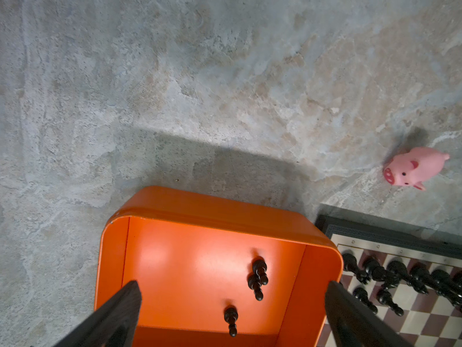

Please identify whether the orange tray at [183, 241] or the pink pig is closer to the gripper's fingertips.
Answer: The orange tray
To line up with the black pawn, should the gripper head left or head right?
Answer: Right
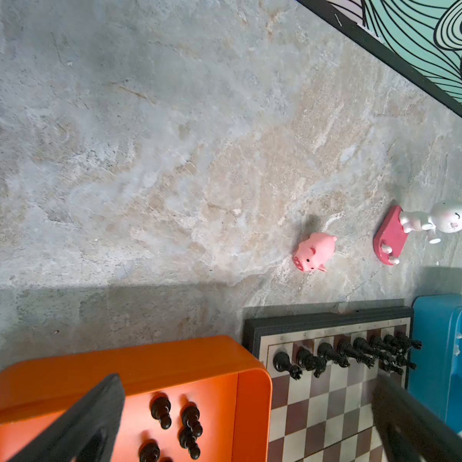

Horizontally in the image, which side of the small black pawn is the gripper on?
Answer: Left
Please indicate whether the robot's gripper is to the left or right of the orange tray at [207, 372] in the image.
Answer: Right
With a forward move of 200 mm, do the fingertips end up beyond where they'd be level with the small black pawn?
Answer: Yes
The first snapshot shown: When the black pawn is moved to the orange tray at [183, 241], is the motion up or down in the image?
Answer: Up
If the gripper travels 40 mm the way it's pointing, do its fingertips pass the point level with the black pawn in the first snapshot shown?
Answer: No
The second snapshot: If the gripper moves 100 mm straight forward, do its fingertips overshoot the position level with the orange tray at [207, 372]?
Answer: Yes
